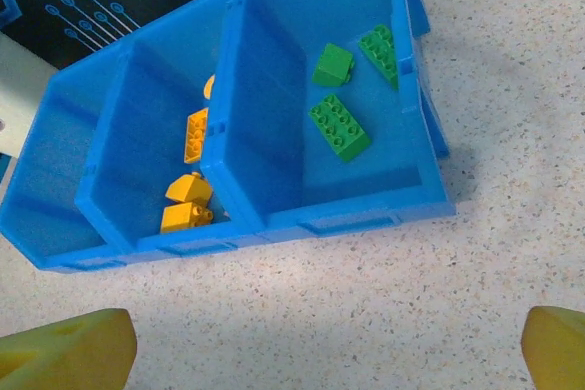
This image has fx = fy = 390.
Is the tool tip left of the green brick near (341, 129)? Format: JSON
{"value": true}
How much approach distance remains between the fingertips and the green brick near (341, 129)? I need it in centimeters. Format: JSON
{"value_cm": 27.0}
